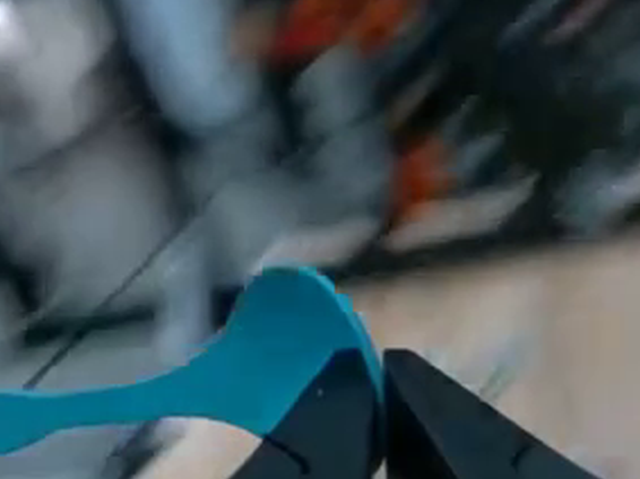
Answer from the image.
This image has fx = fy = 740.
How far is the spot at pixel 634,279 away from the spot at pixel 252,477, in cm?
55.4 cm
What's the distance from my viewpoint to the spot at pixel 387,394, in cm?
9.0 cm
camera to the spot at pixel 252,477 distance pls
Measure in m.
0.066 m
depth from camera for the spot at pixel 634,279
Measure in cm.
56.2 cm
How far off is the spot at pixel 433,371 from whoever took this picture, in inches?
3.7 in
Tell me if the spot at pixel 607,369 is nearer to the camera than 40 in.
yes
